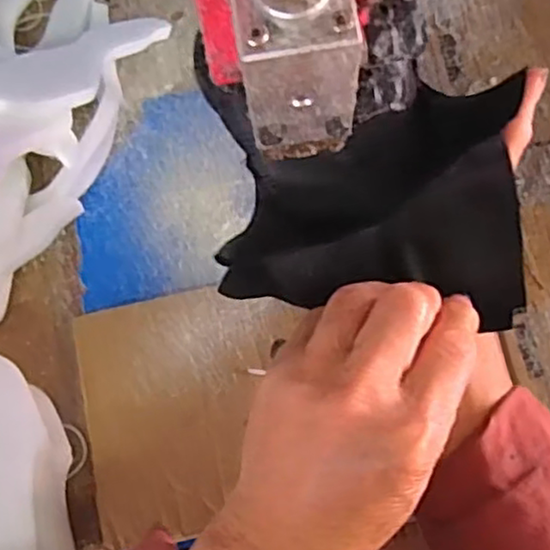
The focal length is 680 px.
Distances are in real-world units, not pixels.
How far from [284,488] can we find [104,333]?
24.4 cm

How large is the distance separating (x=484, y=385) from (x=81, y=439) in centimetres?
27.7

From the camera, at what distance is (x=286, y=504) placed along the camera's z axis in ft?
0.876

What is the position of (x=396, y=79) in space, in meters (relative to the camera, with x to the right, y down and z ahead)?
(0.046, -0.073, 0.252)

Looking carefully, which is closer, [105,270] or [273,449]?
[273,449]

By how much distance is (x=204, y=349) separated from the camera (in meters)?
0.471

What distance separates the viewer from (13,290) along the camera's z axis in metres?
0.492

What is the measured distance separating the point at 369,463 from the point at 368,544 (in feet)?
0.133

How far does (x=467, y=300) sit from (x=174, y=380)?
23.3 cm

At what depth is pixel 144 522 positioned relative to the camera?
1.453ft

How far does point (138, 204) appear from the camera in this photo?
50.4 cm

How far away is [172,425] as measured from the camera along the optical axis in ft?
1.504

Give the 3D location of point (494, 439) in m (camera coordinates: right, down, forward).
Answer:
(0.106, 0.079, 0.323)

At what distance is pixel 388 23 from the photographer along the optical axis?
216 mm

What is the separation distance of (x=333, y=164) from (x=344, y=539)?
0.163 metres

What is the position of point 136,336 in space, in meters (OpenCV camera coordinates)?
(-0.096, 0.043, 0.474)

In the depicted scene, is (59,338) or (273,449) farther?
(59,338)

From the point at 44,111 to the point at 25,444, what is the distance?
0.208 m

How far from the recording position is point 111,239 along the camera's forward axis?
1.634 feet

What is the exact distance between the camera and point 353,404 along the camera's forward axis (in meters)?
0.249
